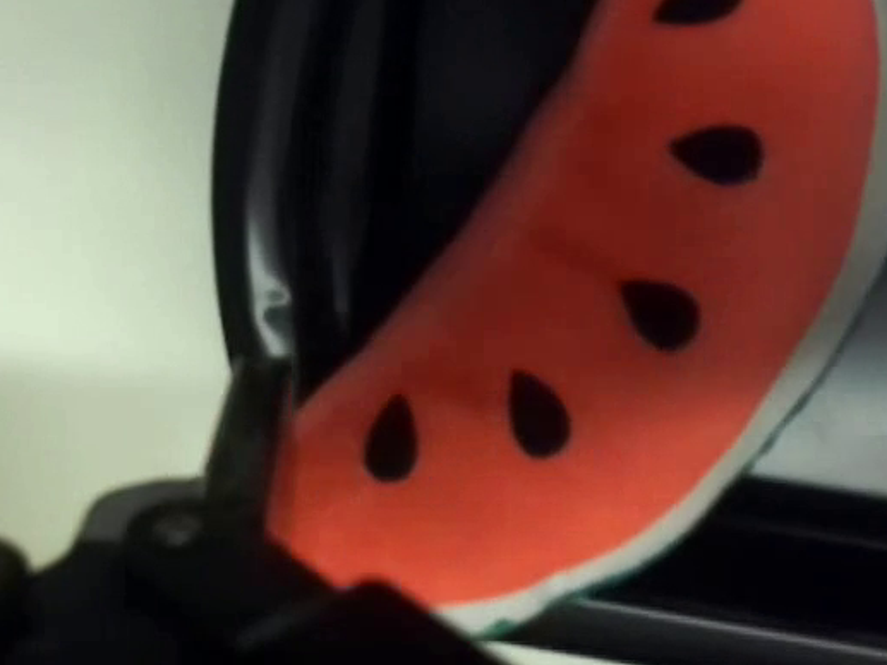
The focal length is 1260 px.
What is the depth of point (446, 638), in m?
0.093
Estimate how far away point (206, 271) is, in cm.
22.9
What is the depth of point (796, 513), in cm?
21.6
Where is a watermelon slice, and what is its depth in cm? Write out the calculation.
Position in the image: (584, 374)
Opposite edges: (515, 151), (833, 351)
Apparent size = √((833 − 515)² + (351 − 151)²) = 376 px
True size ≈ 5.1 cm
Distance = focal length × true size ÷ apparent size = 1260 × 5.1 ÷ 376 = 17.1 cm
